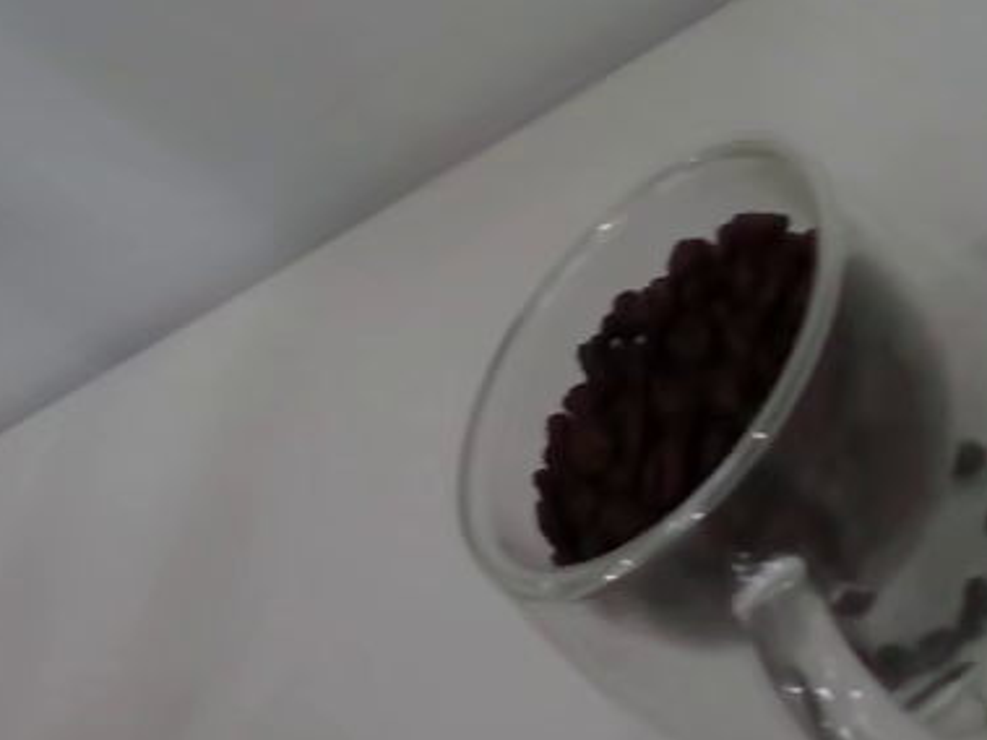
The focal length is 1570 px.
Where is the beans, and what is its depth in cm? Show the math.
Location: (673, 373)
Edge pixels: (548, 544), (786, 220)
Size in the image = sqrt((786 - 548)^2 + (544 - 220)^2) = 402 px
Physical size: about 7.1 cm
Distance = focal length * physical size / size in the image = 1570 * 7.1 / 402 = 27.7 cm
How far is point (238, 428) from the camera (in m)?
0.61
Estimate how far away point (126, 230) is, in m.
0.68
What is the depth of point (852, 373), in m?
0.24
